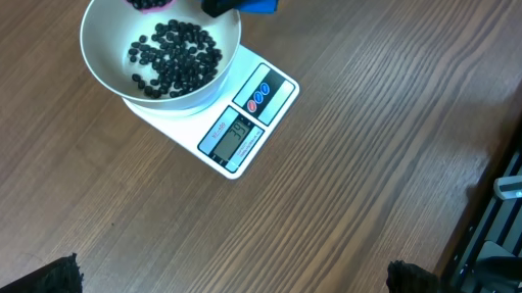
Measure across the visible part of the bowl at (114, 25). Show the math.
Physical span ≈ 16.1 cm
Edges: (81, 40), (230, 61)
Apparent span = √((230 − 81)² + (61 − 40)²) = 150 px
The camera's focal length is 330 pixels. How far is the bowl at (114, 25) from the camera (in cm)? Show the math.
Depth = focal length × physical span / apparent span = 330 × 16.1 / 150 = 35.4 cm
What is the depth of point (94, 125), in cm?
42.4
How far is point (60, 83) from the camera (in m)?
0.437
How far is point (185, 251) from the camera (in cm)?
38.8
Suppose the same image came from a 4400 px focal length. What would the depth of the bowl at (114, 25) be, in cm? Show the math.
Depth = focal length × physical span / apparent span = 4400 × 16.1 / 150 = 472.3 cm
